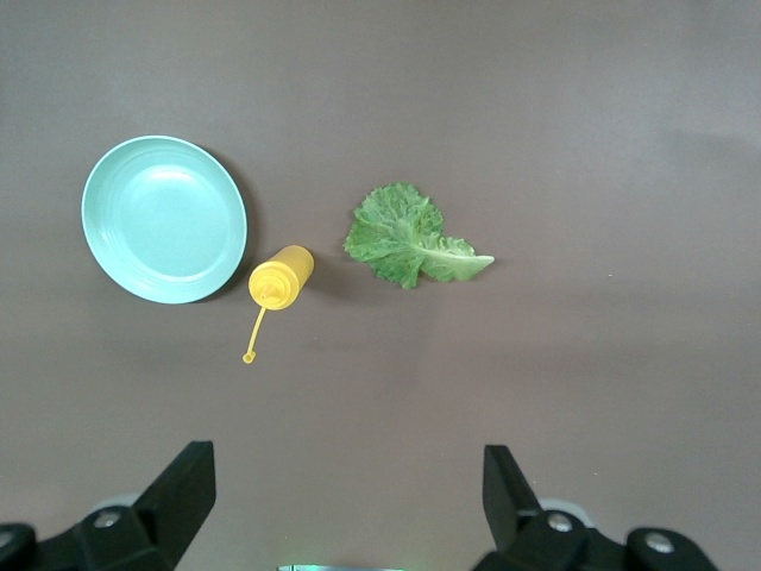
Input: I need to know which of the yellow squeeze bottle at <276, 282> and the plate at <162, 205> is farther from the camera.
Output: plate
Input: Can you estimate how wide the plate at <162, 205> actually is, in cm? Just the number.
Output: 19.5
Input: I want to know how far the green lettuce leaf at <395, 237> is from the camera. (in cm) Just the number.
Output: 54.9
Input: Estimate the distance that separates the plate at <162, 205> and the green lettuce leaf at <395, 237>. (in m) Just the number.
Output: 0.287
